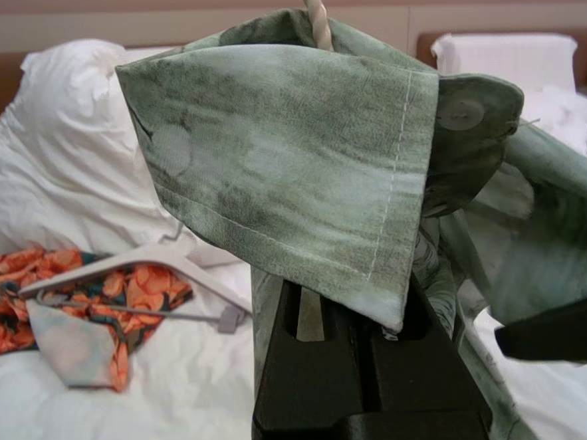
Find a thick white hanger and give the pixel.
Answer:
[138, 261]

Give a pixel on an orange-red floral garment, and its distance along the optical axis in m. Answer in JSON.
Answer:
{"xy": [148, 290], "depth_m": 0.794}

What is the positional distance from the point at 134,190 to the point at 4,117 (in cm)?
47.3

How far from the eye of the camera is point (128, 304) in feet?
2.501

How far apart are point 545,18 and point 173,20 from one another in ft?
4.461

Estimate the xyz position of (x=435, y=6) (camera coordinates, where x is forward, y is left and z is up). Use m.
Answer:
(1.564, -0.514, 0.774)

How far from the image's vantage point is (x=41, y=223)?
0.912 metres

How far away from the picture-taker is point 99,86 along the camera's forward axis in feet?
2.859

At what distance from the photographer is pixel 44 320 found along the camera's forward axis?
2.263 feet

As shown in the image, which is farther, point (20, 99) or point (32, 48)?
point (32, 48)

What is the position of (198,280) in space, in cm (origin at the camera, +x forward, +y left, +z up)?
(78.9, 17.5, -11.1)

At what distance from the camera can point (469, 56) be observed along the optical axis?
1.578 m

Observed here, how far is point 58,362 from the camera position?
621 mm

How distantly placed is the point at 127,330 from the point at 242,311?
0.617 ft

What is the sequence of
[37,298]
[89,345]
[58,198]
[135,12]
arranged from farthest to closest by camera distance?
[135,12] > [58,198] > [37,298] > [89,345]

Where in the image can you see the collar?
[284,159]

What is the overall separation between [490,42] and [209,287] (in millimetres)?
1376

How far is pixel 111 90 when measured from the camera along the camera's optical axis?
0.878 m

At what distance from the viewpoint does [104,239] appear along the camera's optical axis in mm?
876

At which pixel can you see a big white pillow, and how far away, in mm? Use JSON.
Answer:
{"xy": [52, 159], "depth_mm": 908}
